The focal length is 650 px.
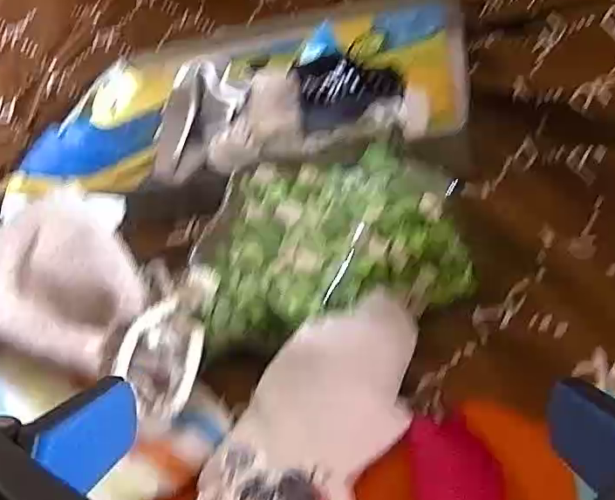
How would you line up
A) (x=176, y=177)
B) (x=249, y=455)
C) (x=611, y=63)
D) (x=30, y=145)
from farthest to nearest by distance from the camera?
(x=30, y=145)
(x=176, y=177)
(x=611, y=63)
(x=249, y=455)

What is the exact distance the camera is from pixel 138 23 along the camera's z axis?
2.282 feet

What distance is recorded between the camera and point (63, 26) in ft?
2.298

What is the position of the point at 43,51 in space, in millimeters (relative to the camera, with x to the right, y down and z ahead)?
(-311, -227, 685)

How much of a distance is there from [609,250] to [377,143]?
0.138m

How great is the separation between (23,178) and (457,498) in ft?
1.390

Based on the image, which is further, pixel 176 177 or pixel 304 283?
pixel 176 177

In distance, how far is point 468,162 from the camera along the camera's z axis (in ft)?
1.236

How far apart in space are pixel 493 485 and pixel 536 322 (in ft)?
0.255

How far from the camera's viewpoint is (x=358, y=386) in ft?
0.869

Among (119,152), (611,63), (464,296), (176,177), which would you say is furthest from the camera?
(119,152)

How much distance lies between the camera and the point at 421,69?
0.510m

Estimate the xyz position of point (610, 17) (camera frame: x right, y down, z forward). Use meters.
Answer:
(0.189, -0.146, 0.356)

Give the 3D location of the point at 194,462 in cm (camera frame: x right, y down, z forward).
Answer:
(-5.0, 9.2, 26.9)

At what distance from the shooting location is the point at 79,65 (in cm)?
67.3

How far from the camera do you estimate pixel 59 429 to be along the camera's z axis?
9.3 centimetres

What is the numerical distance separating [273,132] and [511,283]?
0.545 feet

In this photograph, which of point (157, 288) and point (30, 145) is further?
point (30, 145)

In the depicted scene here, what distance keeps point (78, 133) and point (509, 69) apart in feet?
1.253

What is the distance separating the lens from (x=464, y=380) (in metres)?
0.264

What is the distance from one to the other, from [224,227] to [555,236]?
0.173 m

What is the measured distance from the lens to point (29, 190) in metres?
0.484

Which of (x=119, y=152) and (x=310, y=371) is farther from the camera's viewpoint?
(x=119, y=152)
